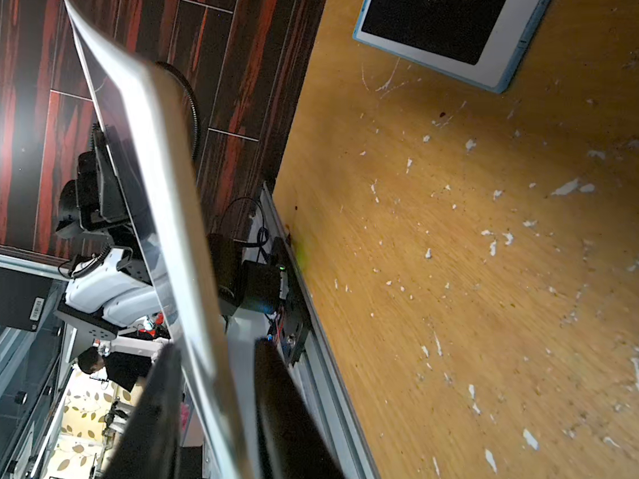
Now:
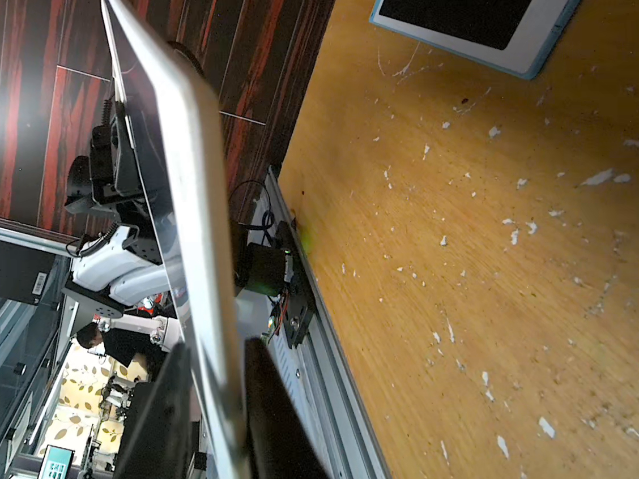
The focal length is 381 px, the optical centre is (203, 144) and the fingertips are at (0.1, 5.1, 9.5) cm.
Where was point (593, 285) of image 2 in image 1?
[566, 294]
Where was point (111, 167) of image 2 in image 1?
[97, 193]
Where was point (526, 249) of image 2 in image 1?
[504, 260]
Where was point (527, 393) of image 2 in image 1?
[510, 405]
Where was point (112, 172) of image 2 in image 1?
[98, 199]
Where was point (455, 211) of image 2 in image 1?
[437, 223]
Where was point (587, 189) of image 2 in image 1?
[556, 200]
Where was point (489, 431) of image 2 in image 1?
[477, 445]
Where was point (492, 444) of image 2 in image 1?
[481, 459]
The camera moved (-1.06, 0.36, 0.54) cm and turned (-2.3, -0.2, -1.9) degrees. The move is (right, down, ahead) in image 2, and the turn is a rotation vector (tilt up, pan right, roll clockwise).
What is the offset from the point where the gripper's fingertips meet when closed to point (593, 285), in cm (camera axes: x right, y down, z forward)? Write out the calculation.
Match in image 1: (566, 294)
Lens distortion: small
With the camera's turn undone = (566, 294) rotated by (2.3, 0.2, 1.9) degrees = (558, 289)
Parallax in x = 558 - 593 = -35 px
Pixels from centre = 558 - 203 = 355 px
Depth = (focal length * move right - pixels from centre * move ahead) / parallax = (381 * (-1.06) - 355 * 0.54) / (-35) = (-403.86 - 191.7) / (-35) = -595.56 / (-35) = 17.0 cm
Right of the camera ≈ 17.5 cm
Down from the camera ≈ 5.9 cm
Offset = (right, down, depth) - fingertips = (17.5, 5.9, 17.0) - (0.1, 5.1, 9.5) = (17.4, 0.8, 7.5) cm
Would the fingertips close on that exact spot? no
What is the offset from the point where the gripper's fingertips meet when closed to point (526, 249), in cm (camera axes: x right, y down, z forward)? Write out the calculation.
Match in image 1: (504, 260)
Lens distortion: small
With the camera's turn undone = (504, 260) rotated by (2.3, 0.2, 1.9) degrees = (499, 254)
Parallax in x = 499 - 526 = -27 px
Pixels from centre = 499 - 203 = 296 px
Depth = (focal length * move right - pixels from centre * move ahead) / parallax = (381 * (-1.06) - 296 * 0.54) / (-27) = (-403.86 - 159.84) / (-27) = -563.7 / (-27) = 20.9 cm
Right of the camera ≈ 17.8 cm
Down from the camera ≈ 5.4 cm
Offset = (right, down, depth) - fingertips = (17.8, 5.4, 20.9) - (0.1, 5.1, 9.5) = (17.7, 0.3, 11.4) cm
Would the fingertips close on that exact spot? no
